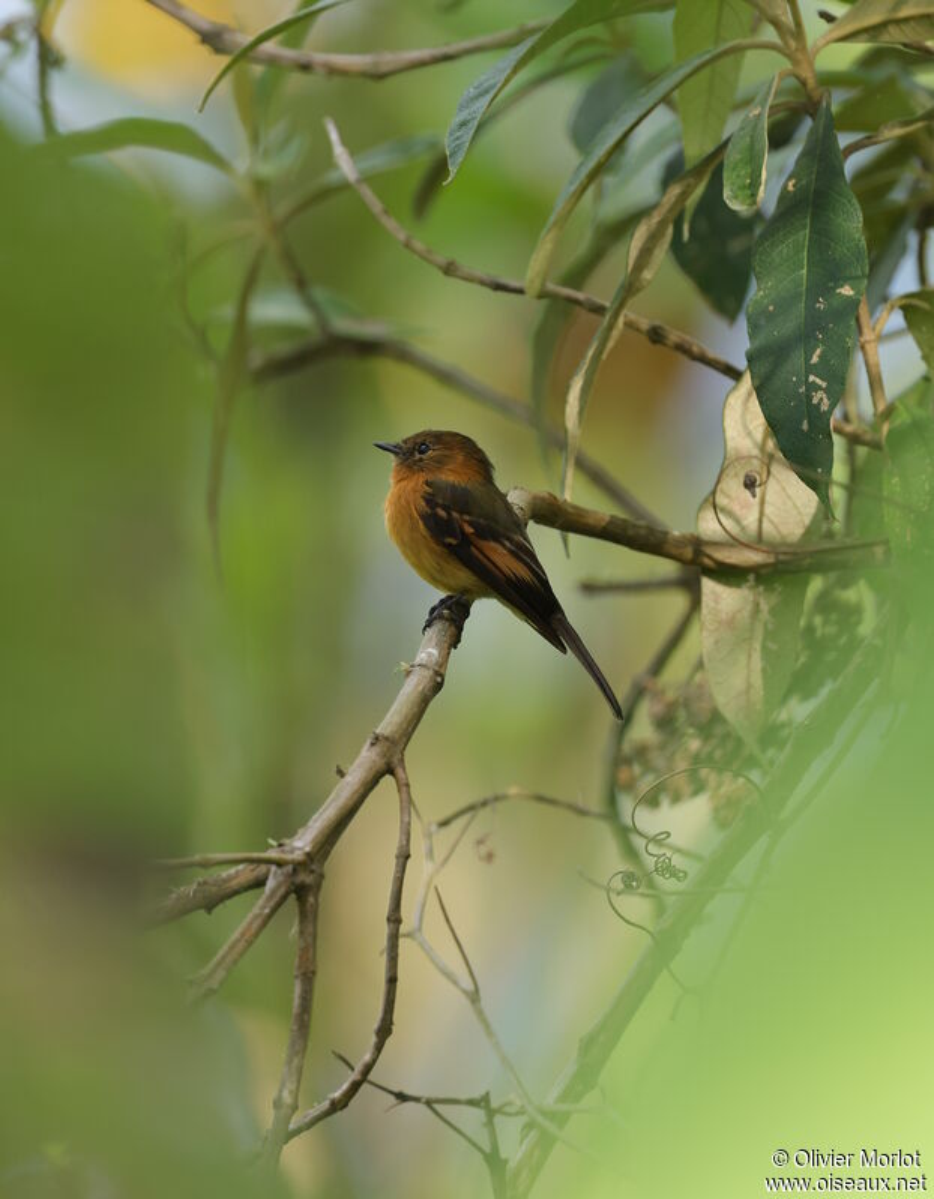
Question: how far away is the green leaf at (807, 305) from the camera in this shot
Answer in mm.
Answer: Roughly 625 millimetres from the viewpoint.

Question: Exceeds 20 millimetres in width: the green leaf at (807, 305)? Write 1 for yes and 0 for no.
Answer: 1

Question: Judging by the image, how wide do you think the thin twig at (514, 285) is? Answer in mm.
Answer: 5 millimetres or so.

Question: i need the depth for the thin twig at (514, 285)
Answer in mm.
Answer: The thin twig at (514, 285) sits about 696 millimetres away.

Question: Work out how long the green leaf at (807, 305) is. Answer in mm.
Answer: My estimate is 118 millimetres.

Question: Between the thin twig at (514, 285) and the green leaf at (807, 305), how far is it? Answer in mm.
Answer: Looks like 116 millimetres.

